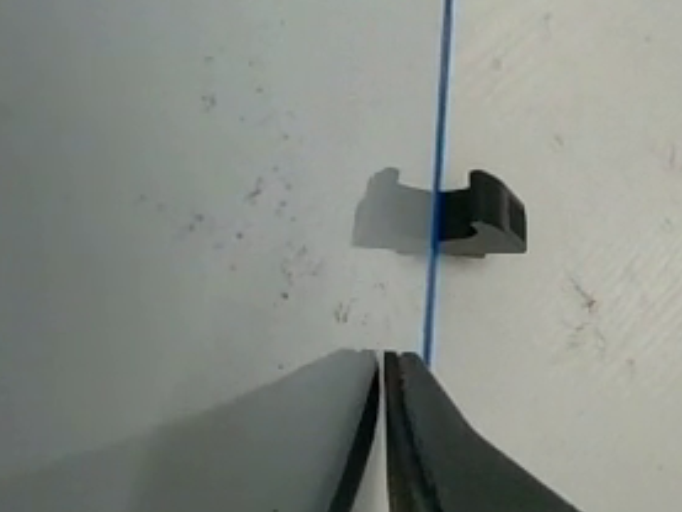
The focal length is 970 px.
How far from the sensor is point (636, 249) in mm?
287

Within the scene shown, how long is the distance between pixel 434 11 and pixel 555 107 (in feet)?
0.151

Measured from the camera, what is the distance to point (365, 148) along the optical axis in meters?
0.261

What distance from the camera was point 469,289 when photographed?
26.3cm

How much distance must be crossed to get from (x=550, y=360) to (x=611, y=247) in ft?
0.137

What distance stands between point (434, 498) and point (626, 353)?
0.667ft

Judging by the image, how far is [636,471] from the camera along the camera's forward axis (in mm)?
270

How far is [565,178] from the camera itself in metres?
0.283

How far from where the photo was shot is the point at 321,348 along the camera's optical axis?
0.243 m

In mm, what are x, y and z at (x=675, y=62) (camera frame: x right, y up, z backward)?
(108, 62, -310)

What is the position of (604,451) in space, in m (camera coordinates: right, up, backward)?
(0.073, -0.054, -0.267)

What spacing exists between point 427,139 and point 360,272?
4.4 cm

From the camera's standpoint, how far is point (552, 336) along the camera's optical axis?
27.0 cm

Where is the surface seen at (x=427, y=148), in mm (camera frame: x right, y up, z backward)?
(24, 30, -268)

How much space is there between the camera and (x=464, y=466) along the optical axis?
0.316ft

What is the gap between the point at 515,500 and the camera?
0.087m

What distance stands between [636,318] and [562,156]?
2.06 inches
